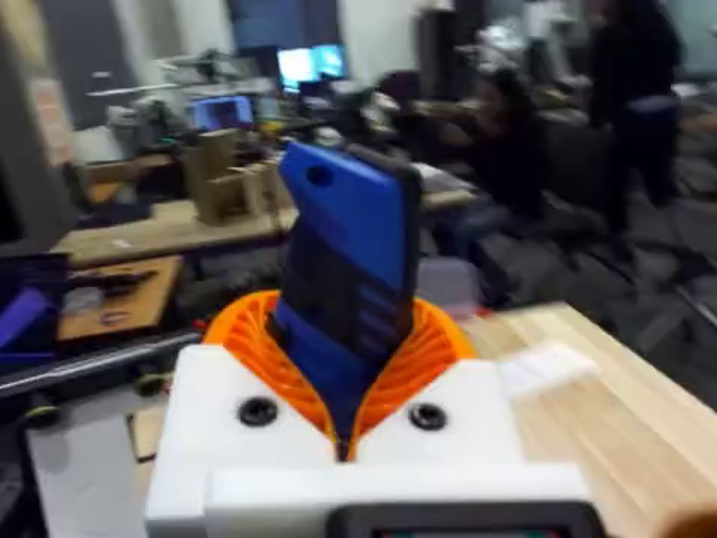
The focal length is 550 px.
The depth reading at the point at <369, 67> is 5.38 metres.
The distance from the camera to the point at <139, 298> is 1.40 metres.
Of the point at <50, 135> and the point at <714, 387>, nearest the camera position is the point at <714, 387>.
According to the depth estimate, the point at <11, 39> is 2.41 metres from the camera.
